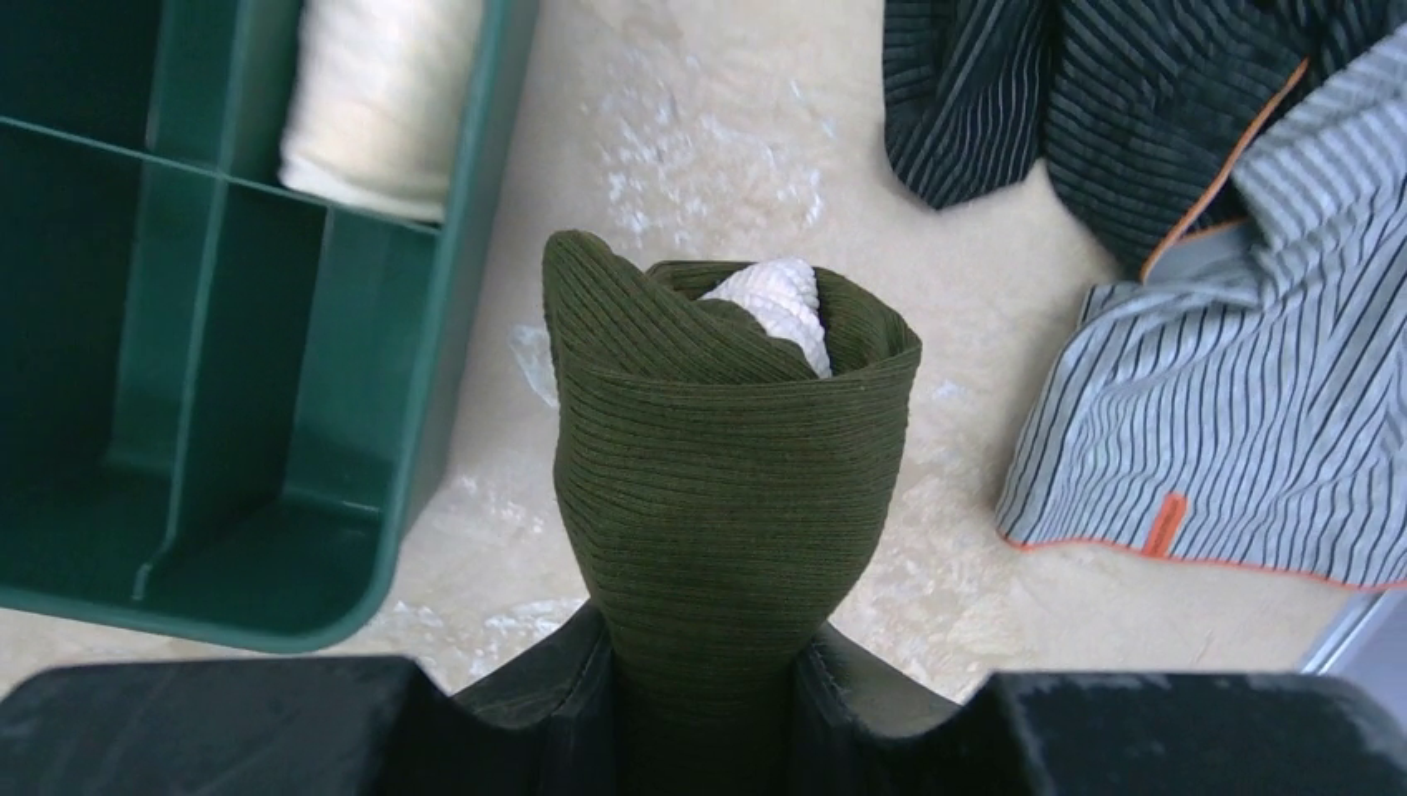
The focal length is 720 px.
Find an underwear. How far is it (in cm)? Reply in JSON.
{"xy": [732, 450], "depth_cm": 9.0}
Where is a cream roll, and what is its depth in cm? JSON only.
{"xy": [374, 100], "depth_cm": 19.1}
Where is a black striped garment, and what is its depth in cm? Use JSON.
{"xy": [1080, 100], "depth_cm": 25.1}
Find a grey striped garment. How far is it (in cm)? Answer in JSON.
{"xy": [1230, 400], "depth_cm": 28.4}
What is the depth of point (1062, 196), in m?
0.27
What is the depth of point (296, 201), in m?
0.22
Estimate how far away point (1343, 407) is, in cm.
28.9
